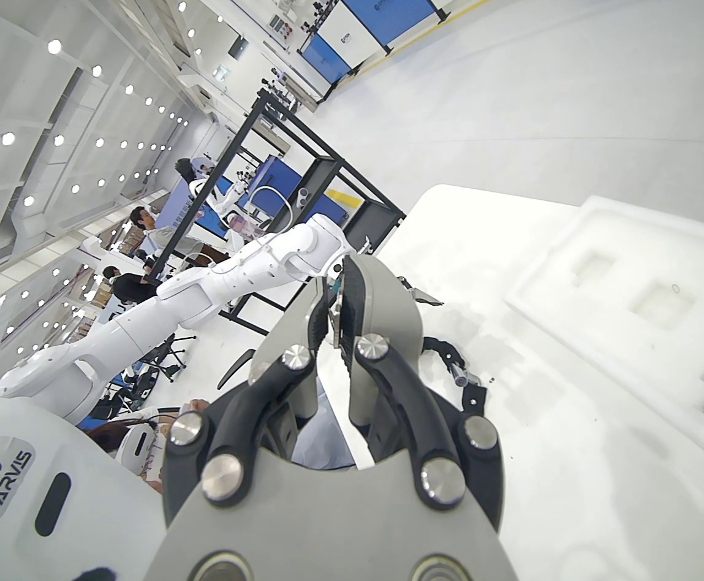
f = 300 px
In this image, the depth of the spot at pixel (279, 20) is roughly 428.6 centimetres.
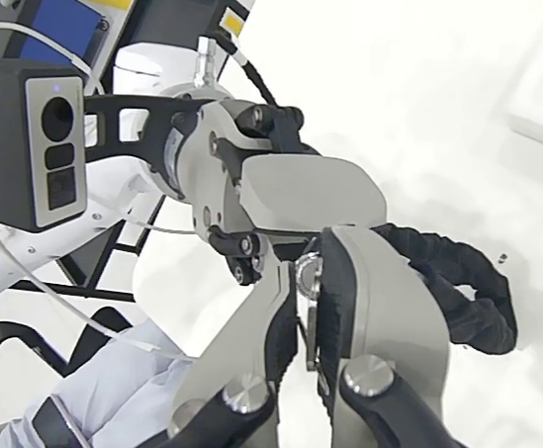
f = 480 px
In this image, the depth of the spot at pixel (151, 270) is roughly 71.7 centimetres.
